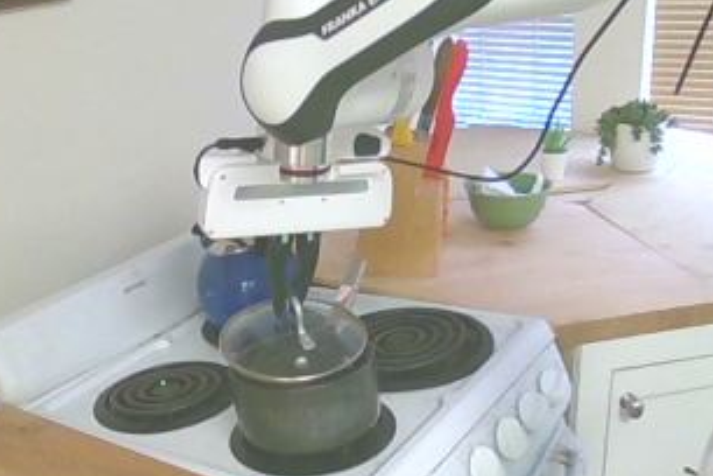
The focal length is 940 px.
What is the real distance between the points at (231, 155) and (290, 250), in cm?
11.7
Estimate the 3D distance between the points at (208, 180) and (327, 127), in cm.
18.1
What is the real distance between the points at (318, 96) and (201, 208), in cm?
22.8
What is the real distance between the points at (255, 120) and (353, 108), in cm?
8.1
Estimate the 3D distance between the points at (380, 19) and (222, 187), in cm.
27.6
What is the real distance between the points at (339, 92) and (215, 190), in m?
0.217
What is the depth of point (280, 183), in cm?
92.0
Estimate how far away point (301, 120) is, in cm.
74.5
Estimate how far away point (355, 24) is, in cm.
69.1
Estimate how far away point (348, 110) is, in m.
0.762
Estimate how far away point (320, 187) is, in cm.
93.9
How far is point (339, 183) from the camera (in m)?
0.943
